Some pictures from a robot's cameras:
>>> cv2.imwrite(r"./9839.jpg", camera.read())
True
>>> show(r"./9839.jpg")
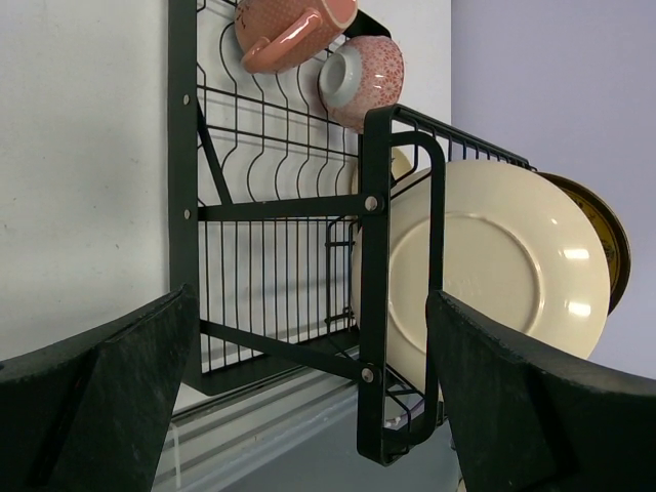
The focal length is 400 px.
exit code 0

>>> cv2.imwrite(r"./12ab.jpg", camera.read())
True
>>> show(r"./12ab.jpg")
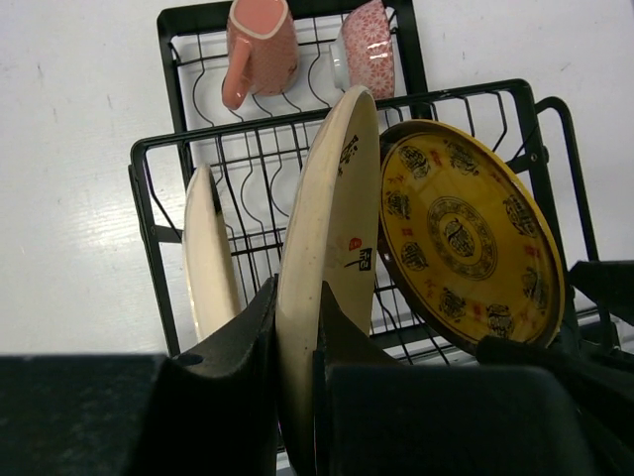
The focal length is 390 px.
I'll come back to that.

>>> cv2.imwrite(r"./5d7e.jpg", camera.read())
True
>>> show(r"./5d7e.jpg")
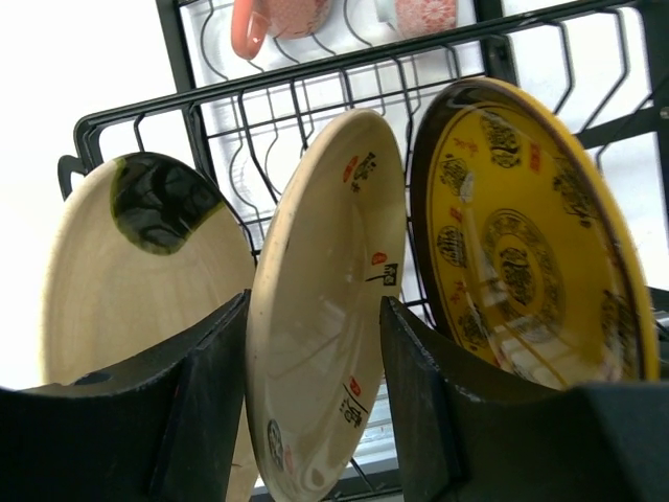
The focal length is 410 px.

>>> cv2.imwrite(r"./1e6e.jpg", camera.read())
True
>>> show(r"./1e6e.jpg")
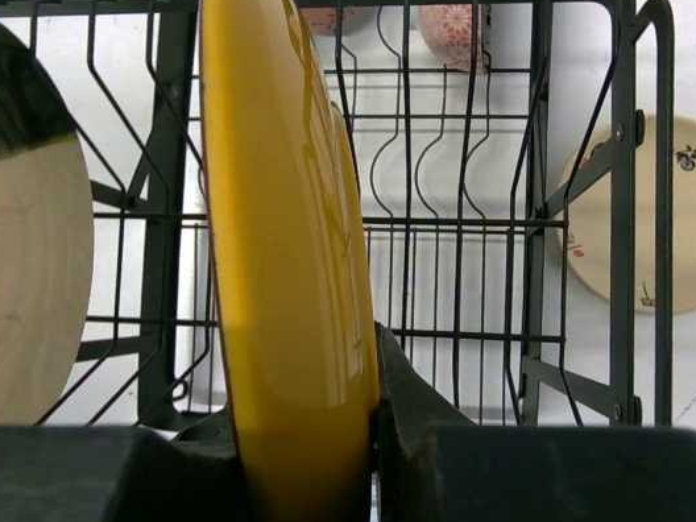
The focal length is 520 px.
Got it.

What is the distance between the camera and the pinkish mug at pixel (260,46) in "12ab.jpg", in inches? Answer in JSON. {"value_in": 14.5}
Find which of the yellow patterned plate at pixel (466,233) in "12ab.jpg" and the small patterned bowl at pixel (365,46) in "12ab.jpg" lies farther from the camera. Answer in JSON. {"value": "small patterned bowl"}
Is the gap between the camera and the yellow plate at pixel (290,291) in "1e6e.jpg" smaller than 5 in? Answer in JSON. {"value": true}
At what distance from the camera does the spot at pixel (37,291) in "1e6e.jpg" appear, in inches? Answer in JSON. {"value_in": 8.6}
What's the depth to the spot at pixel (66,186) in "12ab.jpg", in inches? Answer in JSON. {"value_in": 18.1}
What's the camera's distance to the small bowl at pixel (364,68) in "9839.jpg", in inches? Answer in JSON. {"value_in": 17.5}
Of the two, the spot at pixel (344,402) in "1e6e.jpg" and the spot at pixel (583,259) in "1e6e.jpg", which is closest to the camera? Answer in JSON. {"value": "spot at pixel (344,402) in \"1e6e.jpg\""}
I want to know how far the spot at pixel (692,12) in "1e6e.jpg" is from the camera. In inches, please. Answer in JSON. {"value_in": 16.0}
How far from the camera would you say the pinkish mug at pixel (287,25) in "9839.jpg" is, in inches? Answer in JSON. {"value_in": 14.1}
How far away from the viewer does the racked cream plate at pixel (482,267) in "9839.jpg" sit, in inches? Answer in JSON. {"value_in": 8.8}
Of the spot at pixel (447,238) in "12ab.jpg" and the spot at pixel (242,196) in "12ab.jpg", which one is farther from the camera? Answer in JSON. {"value": "spot at pixel (242,196) in \"12ab.jpg\""}
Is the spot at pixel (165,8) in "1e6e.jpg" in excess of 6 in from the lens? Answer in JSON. {"value": true}
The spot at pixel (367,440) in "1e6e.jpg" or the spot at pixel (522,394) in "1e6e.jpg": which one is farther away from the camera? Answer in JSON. {"value": "spot at pixel (522,394) in \"1e6e.jpg\""}
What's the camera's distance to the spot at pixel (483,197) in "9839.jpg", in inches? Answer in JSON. {"value_in": 8.7}
